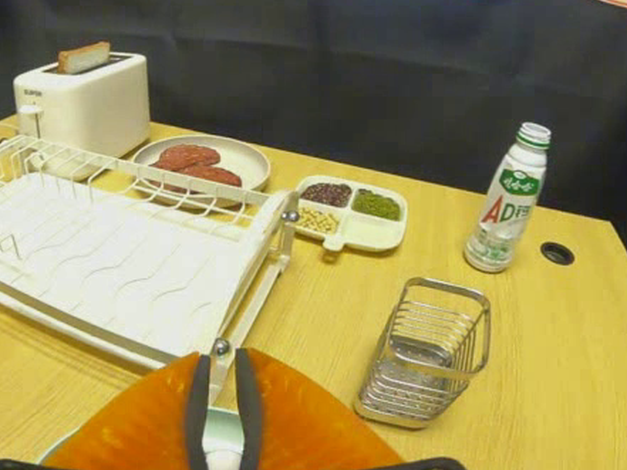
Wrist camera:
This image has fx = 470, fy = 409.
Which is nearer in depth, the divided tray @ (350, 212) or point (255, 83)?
the divided tray @ (350, 212)

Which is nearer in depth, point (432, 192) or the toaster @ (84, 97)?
the toaster @ (84, 97)

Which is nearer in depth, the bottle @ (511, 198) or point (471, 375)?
point (471, 375)

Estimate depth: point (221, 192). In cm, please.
50.6 centimeters

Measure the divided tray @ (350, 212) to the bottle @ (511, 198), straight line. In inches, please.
8.4 inches

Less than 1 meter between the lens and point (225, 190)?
yep

